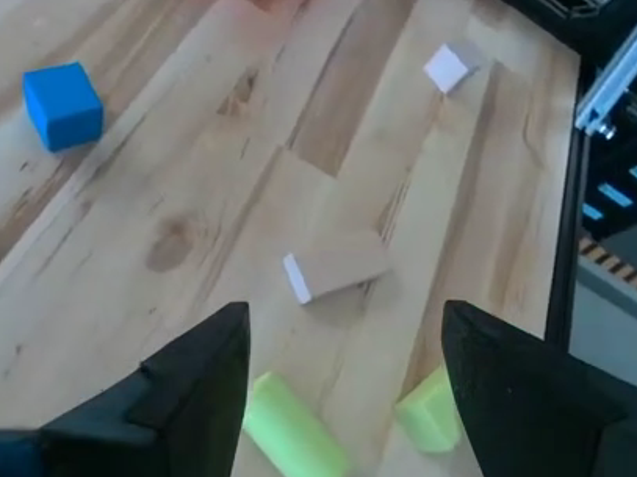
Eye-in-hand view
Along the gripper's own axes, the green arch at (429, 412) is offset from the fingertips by 54 millimetres right, 122 millimetres down and 125 millimetres forward.
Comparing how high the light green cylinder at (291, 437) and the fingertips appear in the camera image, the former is lower.
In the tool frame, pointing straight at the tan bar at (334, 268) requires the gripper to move down.
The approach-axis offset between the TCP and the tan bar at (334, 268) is 178 millimetres.
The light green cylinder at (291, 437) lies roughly 153 millimetres from the fingertips.
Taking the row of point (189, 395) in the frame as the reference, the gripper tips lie above it.
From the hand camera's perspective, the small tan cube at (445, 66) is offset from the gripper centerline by 48 millimetres up.
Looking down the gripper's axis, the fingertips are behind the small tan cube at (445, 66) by 333 millimetres.
